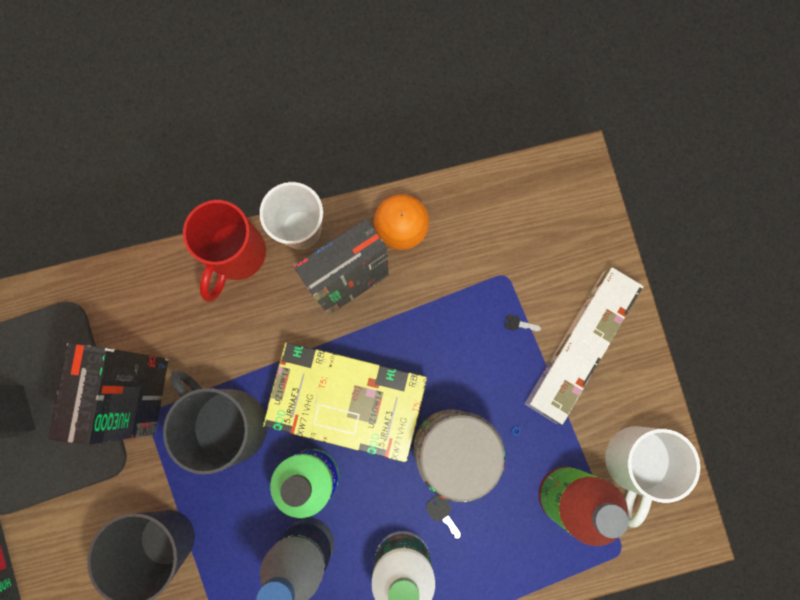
* **depth to the box at <345, 402>:** 30.9 in
* **range to the point at <158, 394>:** 32.7 in
* **depth at the bottle at <304, 483>:** 27.5 in
* **the jar at <459, 455> vs the point at <446, 520> farther:** the point at <446, 520>
* **the point at <223, 461>-the point at <783, 554> closer to camera:** the point at <223, 461>
* **farther object (the point at <453, 414> | the point at <733, 321>):** the point at <733, 321>
